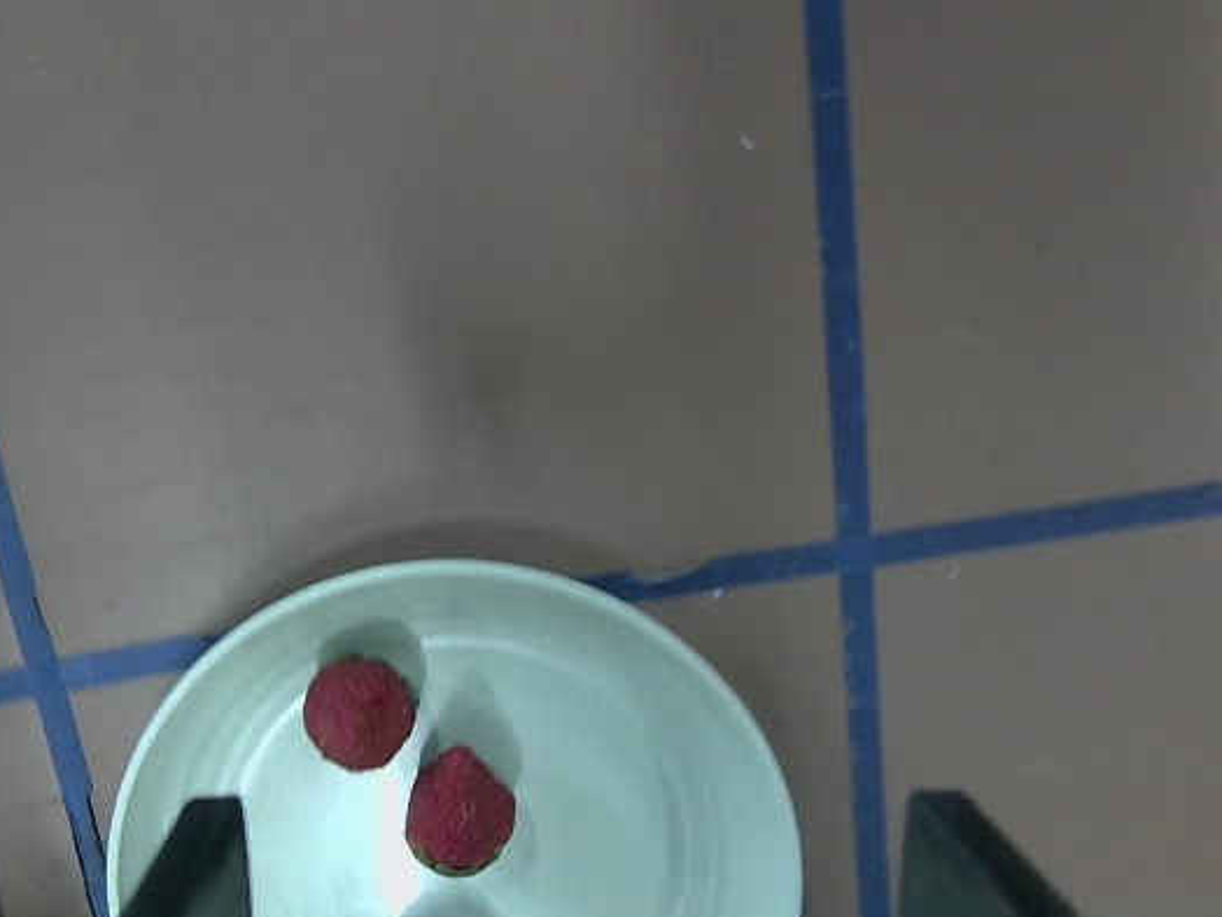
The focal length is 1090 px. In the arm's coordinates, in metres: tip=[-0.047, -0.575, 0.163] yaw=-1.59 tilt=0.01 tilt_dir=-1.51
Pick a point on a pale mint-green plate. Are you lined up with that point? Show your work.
Pale mint-green plate: at (633, 915)
Where the gripper would land: (544, 600)
Error right in the image ~ 0.027 m
Error up in the image ~ -0.104 m
Image right, in the arm's axes = (cos(yaw), sin(yaw)) = (cos(-1.59), sin(-1.59)) = (-0.019, -1.000)
Image up, in the arm's axes = (-sin(yaw), cos(yaw)) = (1.000, -0.019)
Move = error right * image right + error up * image up = 0.027 * (-0.019, -1.000) + (-0.104) * (1.000, -0.019) = (-0.105, -0.025) m
Goal = tip + move = (-0.047, -0.575) + (-0.105, -0.025) = (-0.152, -0.600) m
Distance to move = sqrt((-0.105)**2 + (-0.025)**2) = 0.108 m
Lined up (within 0.02 m)? 0.108 >= 0.02, so no
